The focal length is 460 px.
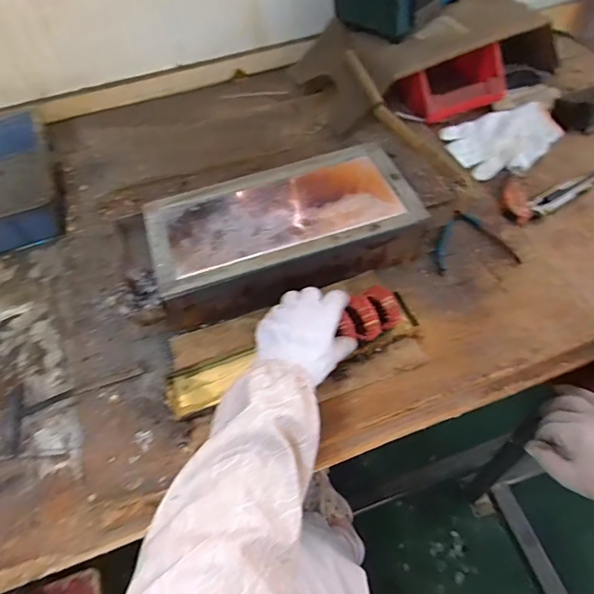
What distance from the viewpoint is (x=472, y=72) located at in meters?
0.837

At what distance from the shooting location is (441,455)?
3.712 feet

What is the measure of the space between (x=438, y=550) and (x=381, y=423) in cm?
73.9

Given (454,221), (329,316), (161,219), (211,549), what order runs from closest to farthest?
(211,549) → (329,316) → (161,219) → (454,221)

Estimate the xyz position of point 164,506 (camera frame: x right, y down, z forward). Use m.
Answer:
(-0.094, 0.150, 0.326)

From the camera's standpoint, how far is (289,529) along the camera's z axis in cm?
32.8

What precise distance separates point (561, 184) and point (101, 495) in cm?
72.0

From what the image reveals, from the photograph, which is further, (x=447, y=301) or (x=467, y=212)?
(x=467, y=212)

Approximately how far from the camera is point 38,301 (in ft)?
2.136

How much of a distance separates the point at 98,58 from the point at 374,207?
66.1 cm

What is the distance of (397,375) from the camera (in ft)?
1.717

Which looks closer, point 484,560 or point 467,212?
point 467,212

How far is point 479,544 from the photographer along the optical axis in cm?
105.0

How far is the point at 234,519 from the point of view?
1.003 feet

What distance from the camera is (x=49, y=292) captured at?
0.661 metres

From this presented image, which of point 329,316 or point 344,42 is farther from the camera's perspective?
point 344,42

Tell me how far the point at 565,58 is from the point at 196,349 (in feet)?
3.108

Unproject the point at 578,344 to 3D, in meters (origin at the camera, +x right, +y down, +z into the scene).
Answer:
(0.326, 0.055, 0.529)

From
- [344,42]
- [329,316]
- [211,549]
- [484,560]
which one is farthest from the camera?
[484,560]

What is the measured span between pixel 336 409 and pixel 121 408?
24.6 cm

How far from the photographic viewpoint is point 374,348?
1.766 ft

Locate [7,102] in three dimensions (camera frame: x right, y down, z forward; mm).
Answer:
(-553, -371, 870)

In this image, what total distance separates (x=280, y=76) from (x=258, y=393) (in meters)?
0.768
